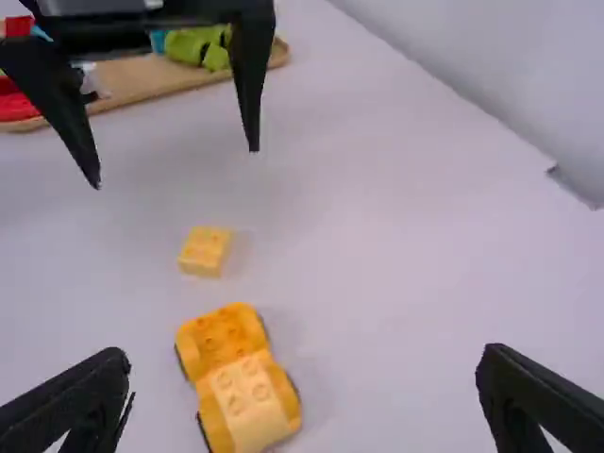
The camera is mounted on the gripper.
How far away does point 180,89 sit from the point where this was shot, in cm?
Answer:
46.4
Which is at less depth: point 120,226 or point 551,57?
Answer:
point 120,226
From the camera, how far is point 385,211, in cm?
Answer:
36.3
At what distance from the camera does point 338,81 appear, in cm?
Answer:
50.7
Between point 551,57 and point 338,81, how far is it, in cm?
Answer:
25.2
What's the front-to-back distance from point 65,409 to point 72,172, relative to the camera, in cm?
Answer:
29.9
